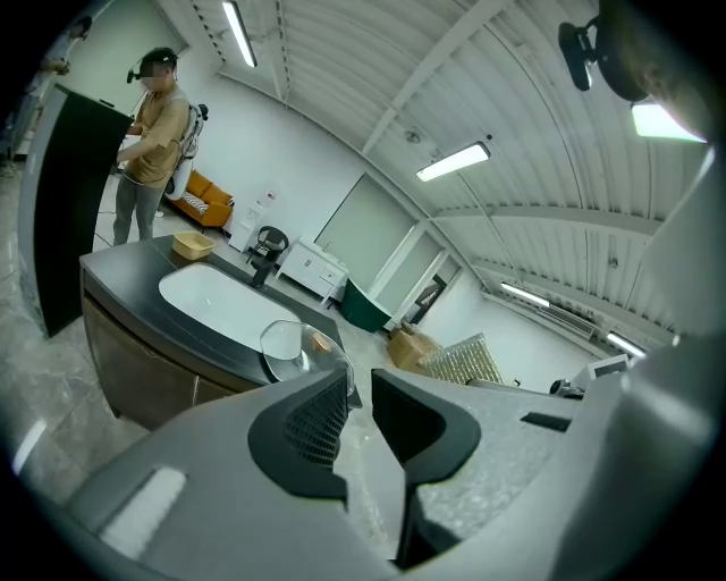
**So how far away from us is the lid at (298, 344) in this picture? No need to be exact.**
0.5 m

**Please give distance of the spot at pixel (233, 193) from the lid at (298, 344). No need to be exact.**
3.5 m

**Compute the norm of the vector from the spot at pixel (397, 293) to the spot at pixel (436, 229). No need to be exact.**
1.8 m

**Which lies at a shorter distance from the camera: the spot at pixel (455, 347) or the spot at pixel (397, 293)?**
the spot at pixel (455, 347)

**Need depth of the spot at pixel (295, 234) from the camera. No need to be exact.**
3.1 m

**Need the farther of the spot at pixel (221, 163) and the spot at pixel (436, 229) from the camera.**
the spot at pixel (436, 229)

